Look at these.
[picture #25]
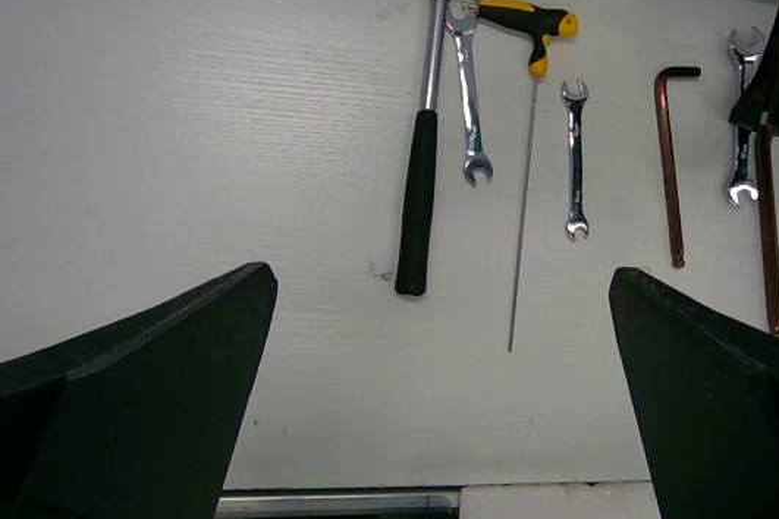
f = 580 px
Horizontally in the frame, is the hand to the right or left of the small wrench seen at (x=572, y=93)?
left
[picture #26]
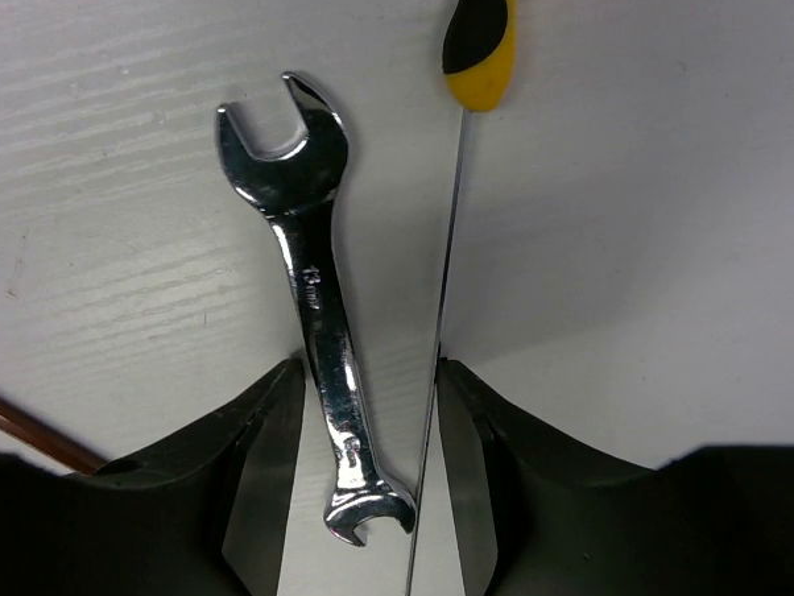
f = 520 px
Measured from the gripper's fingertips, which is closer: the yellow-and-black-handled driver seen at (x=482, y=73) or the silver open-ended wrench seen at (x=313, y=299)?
silver open-ended wrench
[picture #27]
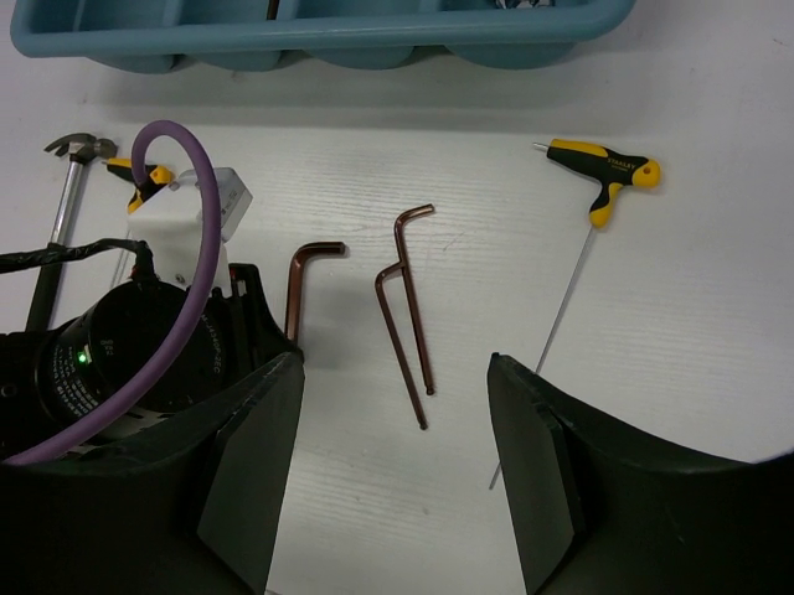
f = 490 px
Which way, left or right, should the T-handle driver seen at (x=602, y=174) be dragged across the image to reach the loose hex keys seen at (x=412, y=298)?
left
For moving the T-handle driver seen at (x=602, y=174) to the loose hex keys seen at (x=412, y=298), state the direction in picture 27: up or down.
down
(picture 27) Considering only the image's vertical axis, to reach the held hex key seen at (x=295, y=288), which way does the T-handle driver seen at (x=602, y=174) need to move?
down
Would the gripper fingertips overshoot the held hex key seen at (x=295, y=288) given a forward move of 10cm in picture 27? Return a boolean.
False
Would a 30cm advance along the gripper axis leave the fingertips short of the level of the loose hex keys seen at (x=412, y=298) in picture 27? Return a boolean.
False
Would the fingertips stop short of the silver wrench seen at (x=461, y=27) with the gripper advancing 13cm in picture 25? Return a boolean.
True
